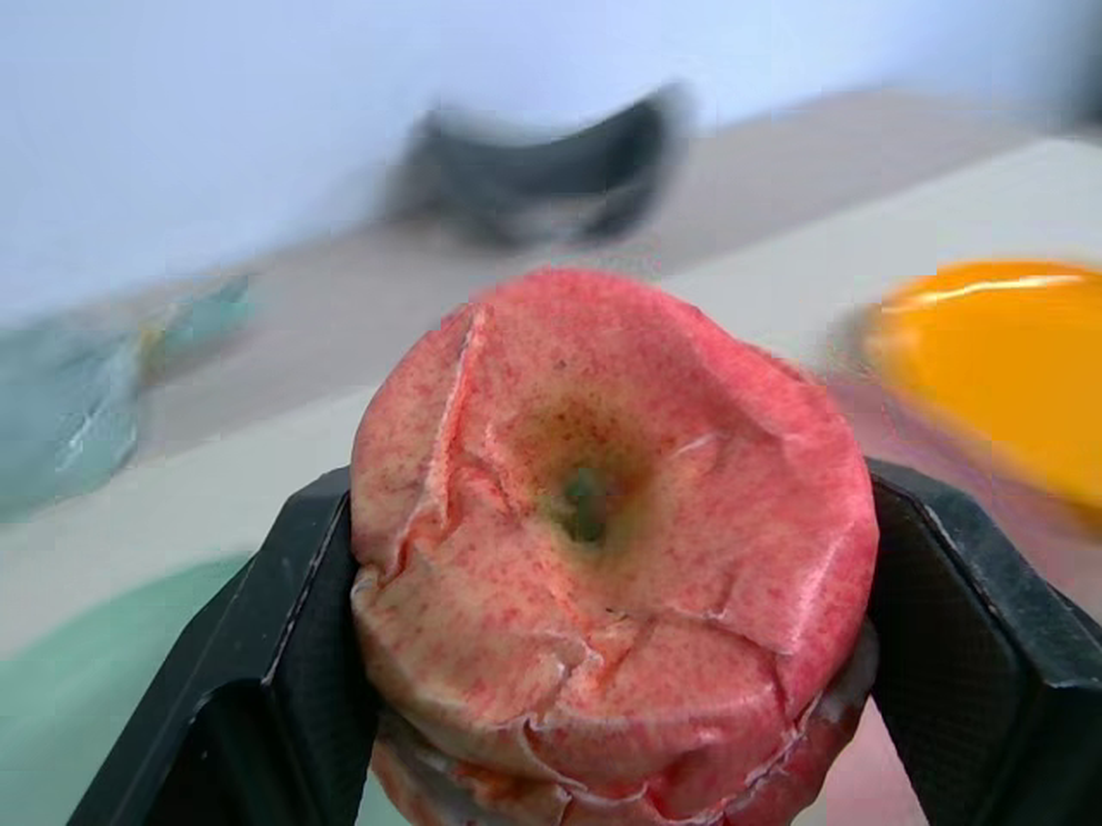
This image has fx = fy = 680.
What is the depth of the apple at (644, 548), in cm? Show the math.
Physical span ≈ 5.2 cm
Opposite edges: (353, 548), (875, 548)
Apparent span = 875 - 353 = 522 px
Distance = focal length × physical span / apparent span = 680 × 5.2 / 522 = 6.8 cm
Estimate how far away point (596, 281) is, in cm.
8.2
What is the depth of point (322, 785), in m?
0.061
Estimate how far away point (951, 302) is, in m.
0.387
